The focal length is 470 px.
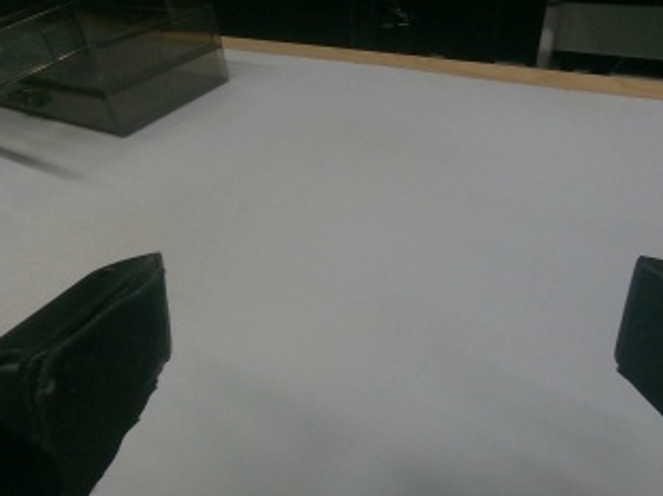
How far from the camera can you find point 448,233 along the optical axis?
0.247m

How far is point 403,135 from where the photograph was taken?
1.098 feet

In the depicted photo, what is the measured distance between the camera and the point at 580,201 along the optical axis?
0.257m

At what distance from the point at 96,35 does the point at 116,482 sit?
0.991ft

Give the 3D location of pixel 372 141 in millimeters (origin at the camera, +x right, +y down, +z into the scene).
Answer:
(29, -76, 332)

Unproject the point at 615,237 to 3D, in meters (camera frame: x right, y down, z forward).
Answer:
(0.145, -0.005, 0.232)

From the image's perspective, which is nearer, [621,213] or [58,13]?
[621,213]

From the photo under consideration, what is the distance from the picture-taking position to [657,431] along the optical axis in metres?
0.156

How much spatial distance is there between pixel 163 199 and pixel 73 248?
0.059 metres

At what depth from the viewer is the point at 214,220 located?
0.906 ft

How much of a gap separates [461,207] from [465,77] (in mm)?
201

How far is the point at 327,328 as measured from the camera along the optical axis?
0.675 ft

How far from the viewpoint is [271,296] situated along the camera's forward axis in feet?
0.732

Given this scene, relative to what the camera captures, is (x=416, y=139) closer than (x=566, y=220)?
No

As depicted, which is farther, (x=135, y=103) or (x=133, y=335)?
(x=135, y=103)

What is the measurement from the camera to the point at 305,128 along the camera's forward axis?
1.170 ft

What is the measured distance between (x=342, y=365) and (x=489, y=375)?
2.30 inches

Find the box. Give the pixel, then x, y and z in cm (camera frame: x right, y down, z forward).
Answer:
(109, 64), at (-16.4, -13.6, 34.6)
